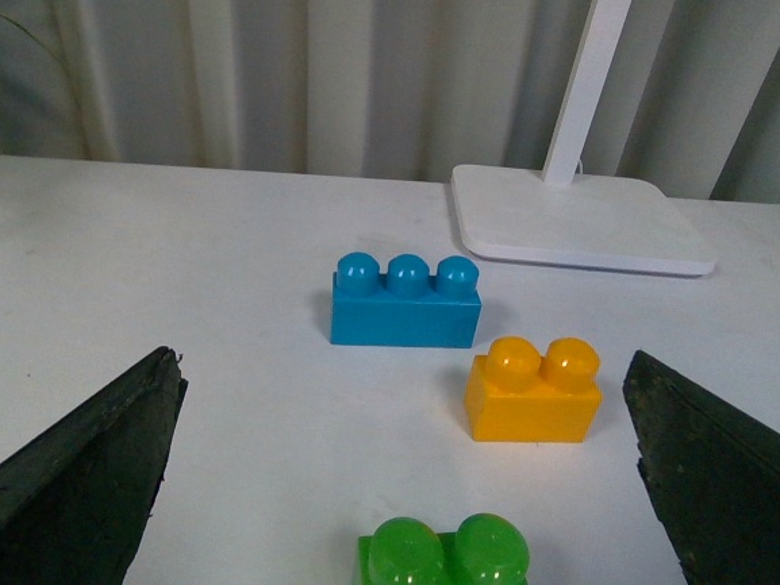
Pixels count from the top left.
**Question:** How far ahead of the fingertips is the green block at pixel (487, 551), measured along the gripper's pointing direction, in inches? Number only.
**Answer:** 1.5

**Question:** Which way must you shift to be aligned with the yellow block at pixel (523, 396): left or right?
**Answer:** right

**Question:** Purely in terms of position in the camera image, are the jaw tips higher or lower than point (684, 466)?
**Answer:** higher

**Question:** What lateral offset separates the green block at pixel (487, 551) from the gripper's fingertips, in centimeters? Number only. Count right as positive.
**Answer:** +4.1

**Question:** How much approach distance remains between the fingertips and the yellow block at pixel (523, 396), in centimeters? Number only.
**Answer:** 13.2

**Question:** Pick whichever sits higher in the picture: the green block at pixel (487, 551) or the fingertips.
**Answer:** the fingertips

